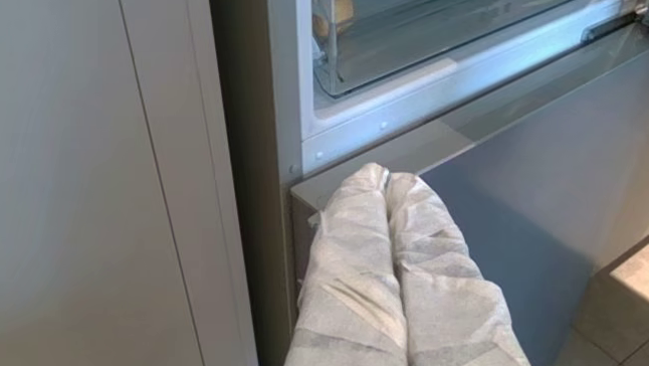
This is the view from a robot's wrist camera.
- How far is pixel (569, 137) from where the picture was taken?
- about 32 in
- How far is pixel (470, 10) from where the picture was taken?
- about 28 in
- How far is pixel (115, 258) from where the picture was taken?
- about 23 in
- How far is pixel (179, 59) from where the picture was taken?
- about 20 in
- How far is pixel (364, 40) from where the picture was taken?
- about 25 in
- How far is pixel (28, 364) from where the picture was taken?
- about 23 in
